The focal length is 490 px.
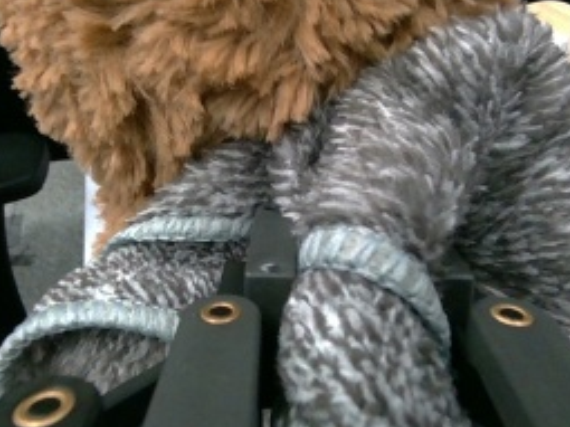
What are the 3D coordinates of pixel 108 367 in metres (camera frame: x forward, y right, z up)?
(0.089, -0.032, -0.028)

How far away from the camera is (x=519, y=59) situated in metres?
0.095

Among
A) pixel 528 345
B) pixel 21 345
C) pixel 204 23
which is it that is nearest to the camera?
pixel 528 345

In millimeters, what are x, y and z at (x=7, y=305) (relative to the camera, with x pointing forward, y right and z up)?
(517, -293, -97)

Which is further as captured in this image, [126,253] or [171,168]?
[171,168]

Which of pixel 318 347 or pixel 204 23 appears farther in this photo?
pixel 204 23

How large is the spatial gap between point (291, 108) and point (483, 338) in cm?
5.6

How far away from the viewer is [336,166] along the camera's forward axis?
0.293ft

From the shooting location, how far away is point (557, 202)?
0.322 feet

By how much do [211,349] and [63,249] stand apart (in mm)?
1445

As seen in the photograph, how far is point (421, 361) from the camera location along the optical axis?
66mm

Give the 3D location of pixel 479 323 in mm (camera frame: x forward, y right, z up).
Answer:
(69, 28, -16)

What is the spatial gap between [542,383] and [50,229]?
1562 mm

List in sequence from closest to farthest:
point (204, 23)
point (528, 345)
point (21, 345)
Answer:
point (528, 345) → point (21, 345) → point (204, 23)

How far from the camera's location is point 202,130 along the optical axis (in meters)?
0.117

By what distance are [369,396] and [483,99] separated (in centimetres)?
6.2

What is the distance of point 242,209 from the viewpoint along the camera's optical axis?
0.102 metres

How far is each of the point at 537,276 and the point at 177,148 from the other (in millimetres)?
87

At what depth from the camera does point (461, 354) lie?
7.6 cm

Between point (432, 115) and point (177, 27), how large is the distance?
0.214 feet

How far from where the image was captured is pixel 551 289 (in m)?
0.106

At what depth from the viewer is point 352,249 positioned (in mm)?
75

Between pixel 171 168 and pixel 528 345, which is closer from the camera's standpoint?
pixel 528 345
